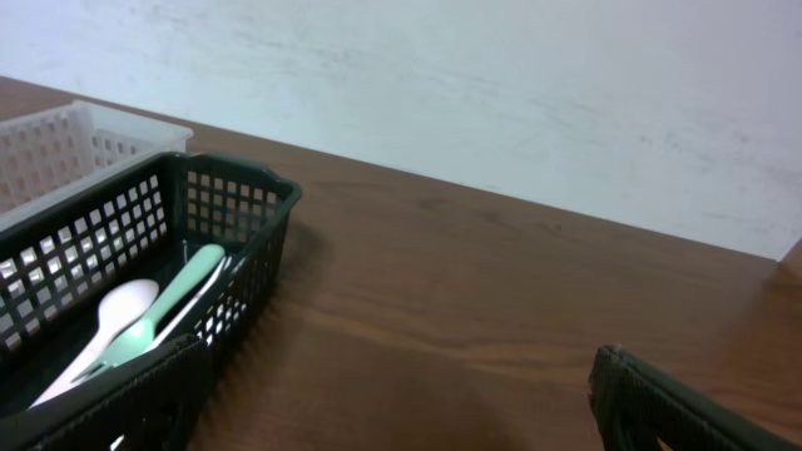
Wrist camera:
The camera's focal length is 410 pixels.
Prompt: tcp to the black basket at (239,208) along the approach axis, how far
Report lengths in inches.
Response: 9.9in

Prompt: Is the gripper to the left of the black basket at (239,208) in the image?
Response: no

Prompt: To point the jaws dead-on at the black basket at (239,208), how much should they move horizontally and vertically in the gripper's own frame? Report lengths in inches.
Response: 5.4in to the left, 2.5in down

